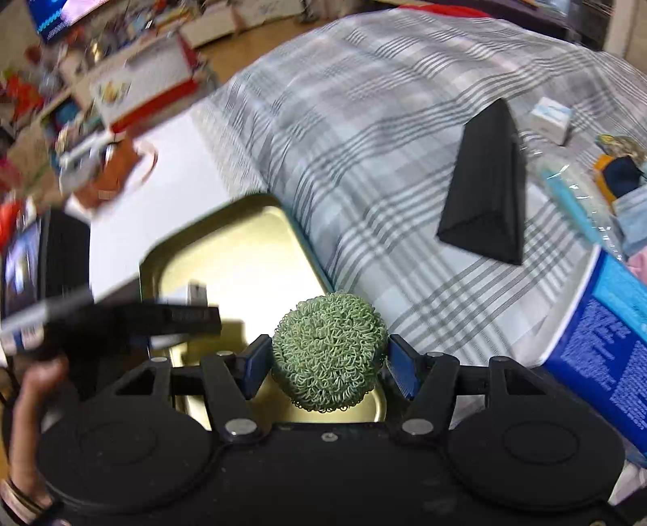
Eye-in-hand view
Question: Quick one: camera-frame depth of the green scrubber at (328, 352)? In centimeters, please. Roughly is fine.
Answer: 12 centimeters

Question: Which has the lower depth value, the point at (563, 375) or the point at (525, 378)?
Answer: the point at (525, 378)

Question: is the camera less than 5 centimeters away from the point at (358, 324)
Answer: no

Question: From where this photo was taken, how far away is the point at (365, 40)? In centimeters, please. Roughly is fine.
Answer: 43 centimeters

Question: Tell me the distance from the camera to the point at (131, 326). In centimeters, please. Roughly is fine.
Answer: 14 centimeters

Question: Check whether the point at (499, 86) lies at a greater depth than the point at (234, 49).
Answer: no

